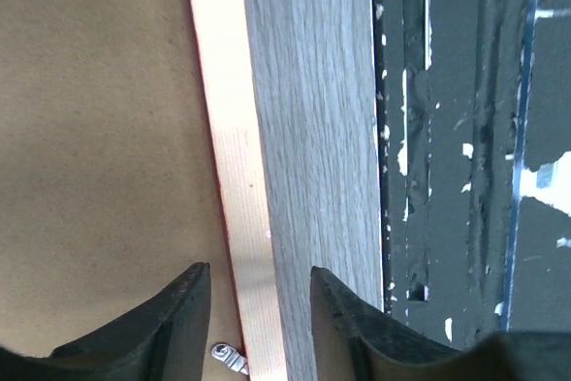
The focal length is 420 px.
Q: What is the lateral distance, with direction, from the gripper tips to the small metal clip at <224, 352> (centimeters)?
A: That's 1.5 centimeters left.
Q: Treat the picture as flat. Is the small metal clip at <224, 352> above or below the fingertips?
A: In the picture, the small metal clip at <224, 352> is below the fingertips.
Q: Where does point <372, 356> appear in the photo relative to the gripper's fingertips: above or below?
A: In the photo, point <372, 356> is below the gripper's fingertips.
